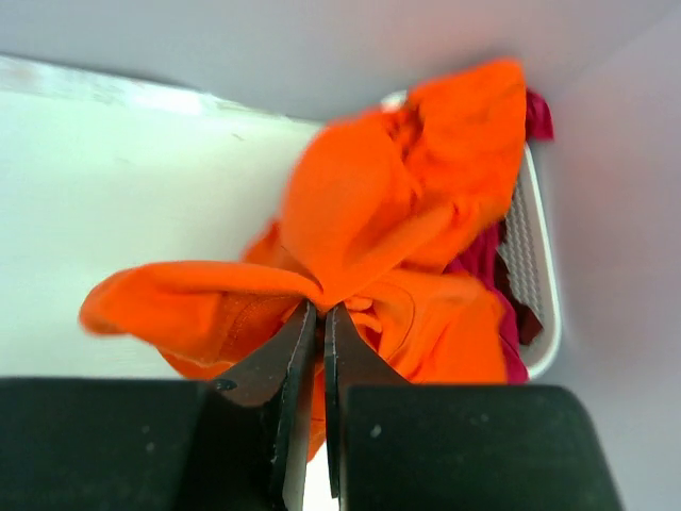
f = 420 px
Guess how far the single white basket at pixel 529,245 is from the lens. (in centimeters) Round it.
56 centimeters
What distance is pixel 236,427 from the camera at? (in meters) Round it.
0.05 meters
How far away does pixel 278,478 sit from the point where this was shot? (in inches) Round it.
3 inches
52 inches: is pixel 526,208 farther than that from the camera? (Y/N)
N
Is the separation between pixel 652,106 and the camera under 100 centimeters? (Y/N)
Y
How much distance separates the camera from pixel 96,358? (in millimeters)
418 millimeters
